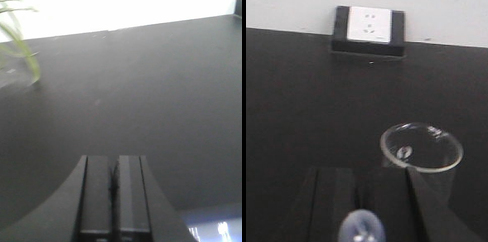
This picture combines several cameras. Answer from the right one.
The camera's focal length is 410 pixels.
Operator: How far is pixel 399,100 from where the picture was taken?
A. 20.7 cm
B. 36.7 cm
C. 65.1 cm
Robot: C
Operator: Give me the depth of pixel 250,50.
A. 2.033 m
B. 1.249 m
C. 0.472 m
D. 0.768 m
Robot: D
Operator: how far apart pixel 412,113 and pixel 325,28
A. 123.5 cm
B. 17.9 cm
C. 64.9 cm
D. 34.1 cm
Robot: D
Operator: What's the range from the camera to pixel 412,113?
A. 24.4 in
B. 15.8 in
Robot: A
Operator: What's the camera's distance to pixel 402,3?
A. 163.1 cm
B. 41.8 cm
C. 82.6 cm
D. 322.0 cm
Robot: C
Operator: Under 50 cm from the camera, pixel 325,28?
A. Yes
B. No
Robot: B
